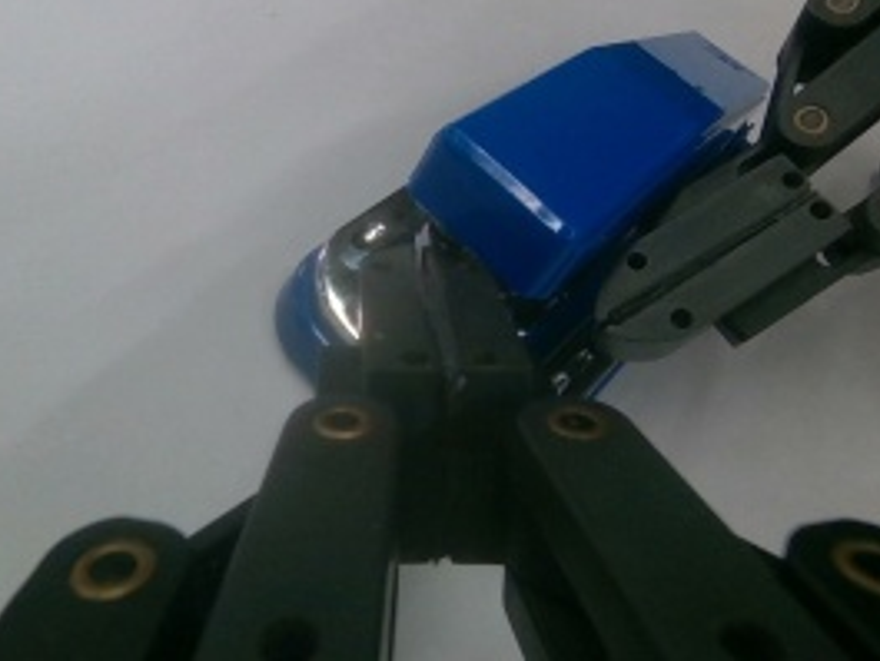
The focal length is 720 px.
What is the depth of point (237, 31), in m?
0.194
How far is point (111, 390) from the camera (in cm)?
12.9
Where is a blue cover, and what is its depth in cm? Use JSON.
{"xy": [536, 181], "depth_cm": 8.6}
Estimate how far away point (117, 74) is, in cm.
17.6
